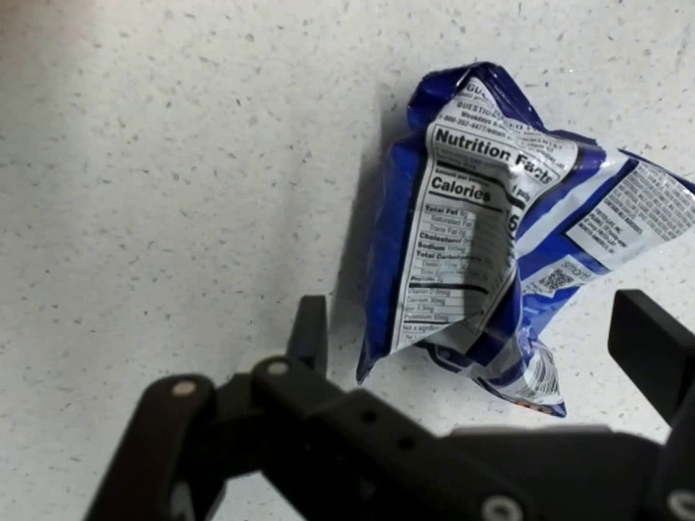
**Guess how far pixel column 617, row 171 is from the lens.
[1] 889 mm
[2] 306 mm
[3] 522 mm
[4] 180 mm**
4

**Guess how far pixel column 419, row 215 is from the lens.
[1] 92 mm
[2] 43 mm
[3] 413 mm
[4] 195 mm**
4

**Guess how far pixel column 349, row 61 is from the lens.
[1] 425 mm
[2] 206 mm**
2

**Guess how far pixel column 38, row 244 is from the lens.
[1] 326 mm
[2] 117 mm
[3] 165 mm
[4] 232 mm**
4

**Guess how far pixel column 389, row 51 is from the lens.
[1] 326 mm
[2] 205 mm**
2

